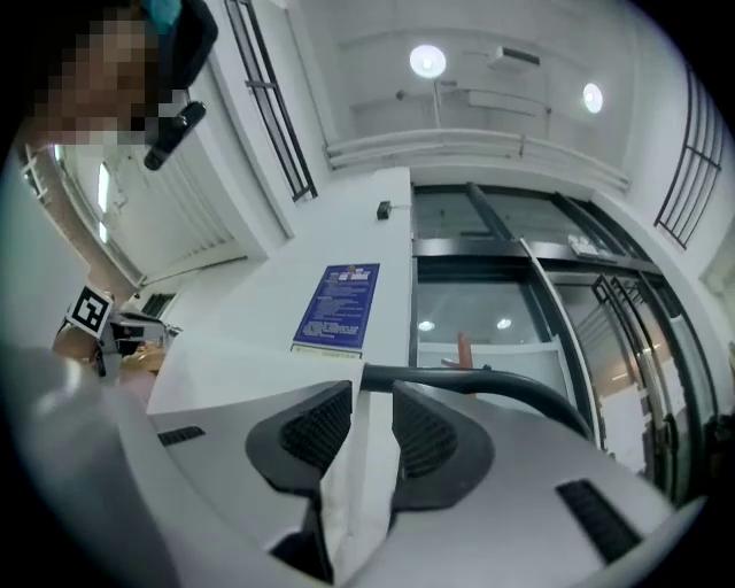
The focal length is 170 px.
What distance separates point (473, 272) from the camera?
1.24 meters

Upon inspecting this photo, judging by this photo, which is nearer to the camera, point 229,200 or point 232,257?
point 229,200

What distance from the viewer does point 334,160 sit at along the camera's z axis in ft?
8.28

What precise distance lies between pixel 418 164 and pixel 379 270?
98.90 inches

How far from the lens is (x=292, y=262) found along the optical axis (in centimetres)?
108.9

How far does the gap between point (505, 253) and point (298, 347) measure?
4.891 feet

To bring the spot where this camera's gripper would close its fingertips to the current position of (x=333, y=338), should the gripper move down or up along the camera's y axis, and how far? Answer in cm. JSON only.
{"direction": "down", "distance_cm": 10.8}

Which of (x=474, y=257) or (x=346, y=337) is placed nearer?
(x=346, y=337)

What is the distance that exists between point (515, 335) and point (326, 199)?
7.444ft

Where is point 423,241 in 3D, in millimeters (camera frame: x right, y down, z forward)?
(419, -439, 1348)

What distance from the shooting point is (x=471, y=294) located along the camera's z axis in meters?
1.17

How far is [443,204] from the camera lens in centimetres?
226.5

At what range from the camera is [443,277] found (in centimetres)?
129.4

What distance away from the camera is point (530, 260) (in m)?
1.04

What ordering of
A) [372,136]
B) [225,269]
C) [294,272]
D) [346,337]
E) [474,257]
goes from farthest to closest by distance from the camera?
[372,136], [225,269], [474,257], [294,272], [346,337]

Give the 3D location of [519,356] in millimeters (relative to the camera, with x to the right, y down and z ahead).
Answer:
(822, 339, 764)

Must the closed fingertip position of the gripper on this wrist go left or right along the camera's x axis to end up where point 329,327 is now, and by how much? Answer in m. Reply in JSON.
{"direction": "left", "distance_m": 0.163}

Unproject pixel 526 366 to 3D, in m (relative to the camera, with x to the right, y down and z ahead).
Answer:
(0.842, 0.388, 0.718)

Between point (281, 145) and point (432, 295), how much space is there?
2.13m

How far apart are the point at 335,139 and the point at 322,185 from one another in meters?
1.02

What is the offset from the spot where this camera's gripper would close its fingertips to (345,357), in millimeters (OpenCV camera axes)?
(-85, 163, 474)

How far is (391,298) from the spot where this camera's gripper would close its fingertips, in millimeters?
616

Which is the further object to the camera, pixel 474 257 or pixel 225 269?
pixel 225 269

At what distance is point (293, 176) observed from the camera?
167.3 cm

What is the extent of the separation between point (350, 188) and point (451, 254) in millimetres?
1567

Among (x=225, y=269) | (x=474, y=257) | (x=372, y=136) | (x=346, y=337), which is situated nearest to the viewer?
(x=346, y=337)

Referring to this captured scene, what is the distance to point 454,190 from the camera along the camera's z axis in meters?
2.44
